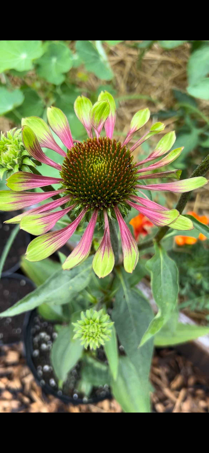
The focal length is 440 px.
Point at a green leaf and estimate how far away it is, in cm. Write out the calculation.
Location: (132, 335)
Edge pixels: (122, 270), (147, 411)
Apparent size = √((147 - 122)² + (411 - 270)²) = 143 px
Physical size ≈ 10.2 cm
Depth = focal length · physical size / apparent size = 440 · 10.2 / 143 = 31.4 cm
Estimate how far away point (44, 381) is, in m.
0.457
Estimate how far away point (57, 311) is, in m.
0.424
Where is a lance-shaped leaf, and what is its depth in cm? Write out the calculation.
Location: (161, 289)
Edge pixels: (152, 336), (162, 247)
Apparent size = √((162 - 152)² + (336 - 247)²) = 90 px
Physical size ≈ 5.4 cm
Depth = focal length · physical size / apparent size = 440 · 5.4 / 90 = 26.4 cm
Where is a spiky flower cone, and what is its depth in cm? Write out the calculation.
Location: (93, 328)
Edge pixels: (82, 344), (104, 313)
Apparent size = √((104 - 82)² + (344 - 313)²) = 38 px
Physical size ≈ 2.3 cm
Depth = focal length · physical size / apparent size = 440 · 2.3 / 38 = 26.6 cm
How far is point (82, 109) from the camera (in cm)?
27.0
